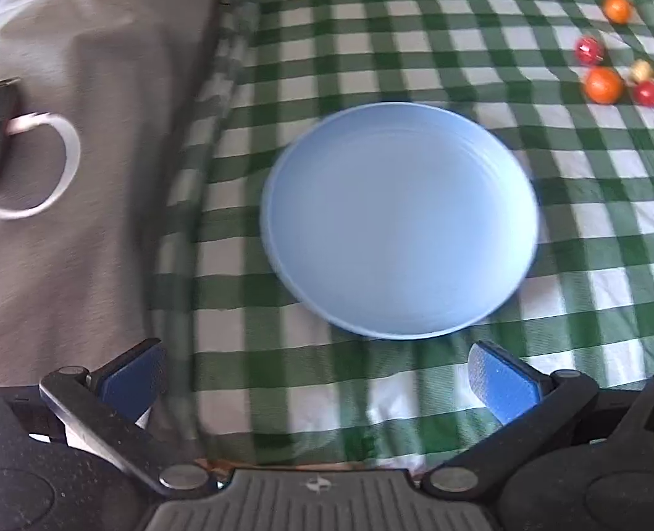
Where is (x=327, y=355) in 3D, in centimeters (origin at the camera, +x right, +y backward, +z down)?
(0.0, -30.7, 6.1)

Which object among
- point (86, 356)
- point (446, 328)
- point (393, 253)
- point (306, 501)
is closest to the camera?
point (306, 501)

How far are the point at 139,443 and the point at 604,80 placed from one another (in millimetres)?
465

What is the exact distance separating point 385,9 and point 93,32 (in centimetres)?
32.1

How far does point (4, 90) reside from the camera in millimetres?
213

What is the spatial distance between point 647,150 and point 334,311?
33.1 centimetres

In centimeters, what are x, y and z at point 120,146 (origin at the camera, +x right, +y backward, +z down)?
(-13.4, -27.0, -7.5)

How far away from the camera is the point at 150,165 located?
0.314 meters

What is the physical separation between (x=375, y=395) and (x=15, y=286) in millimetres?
228

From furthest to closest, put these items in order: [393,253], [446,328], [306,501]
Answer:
[393,253] → [446,328] → [306,501]

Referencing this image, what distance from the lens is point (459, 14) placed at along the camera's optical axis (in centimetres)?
44.2

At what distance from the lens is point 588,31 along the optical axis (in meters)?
0.412

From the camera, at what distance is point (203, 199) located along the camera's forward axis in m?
0.364

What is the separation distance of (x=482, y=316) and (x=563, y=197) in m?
0.138

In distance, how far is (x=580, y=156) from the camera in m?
0.354

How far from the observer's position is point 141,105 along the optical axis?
30.3 centimetres

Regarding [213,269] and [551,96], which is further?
[551,96]

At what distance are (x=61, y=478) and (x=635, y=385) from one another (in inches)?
13.58

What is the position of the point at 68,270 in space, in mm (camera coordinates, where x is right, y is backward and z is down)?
(-143, -227, 5)

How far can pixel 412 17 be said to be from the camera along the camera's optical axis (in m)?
0.446

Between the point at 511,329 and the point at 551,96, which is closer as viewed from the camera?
the point at 511,329

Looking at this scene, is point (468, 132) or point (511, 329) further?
point (468, 132)

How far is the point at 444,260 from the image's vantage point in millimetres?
320
